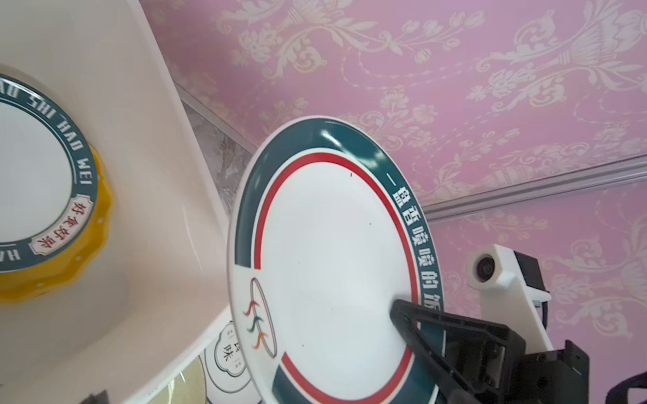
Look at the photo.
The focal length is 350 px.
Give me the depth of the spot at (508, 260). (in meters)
Looks like 0.292 m.
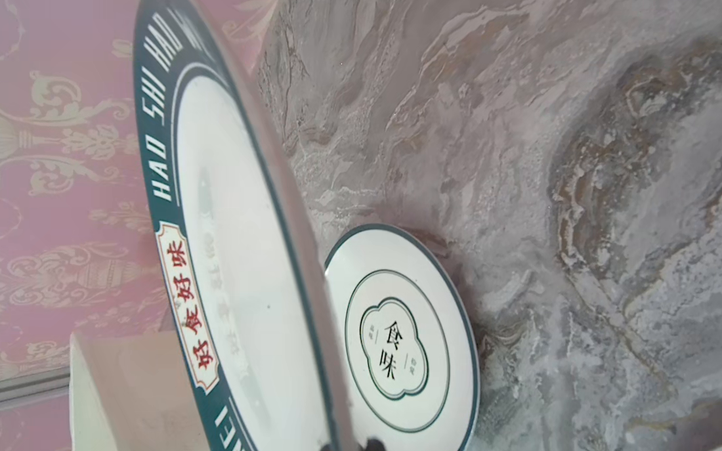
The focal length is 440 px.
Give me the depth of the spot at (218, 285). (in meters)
Looks like 0.185 m.
